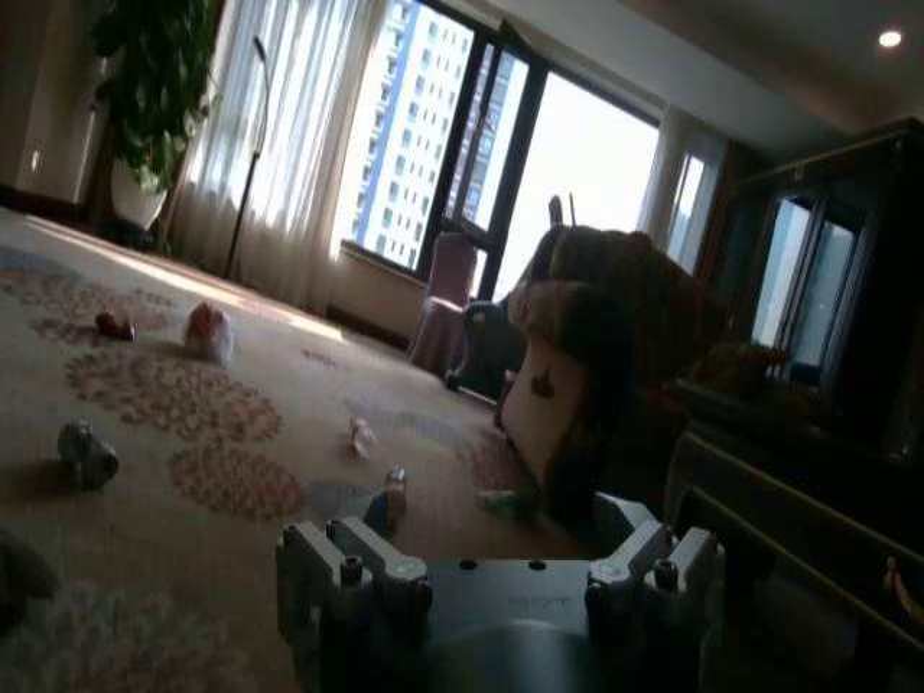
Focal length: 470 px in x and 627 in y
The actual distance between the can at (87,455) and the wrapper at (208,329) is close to 3ft.
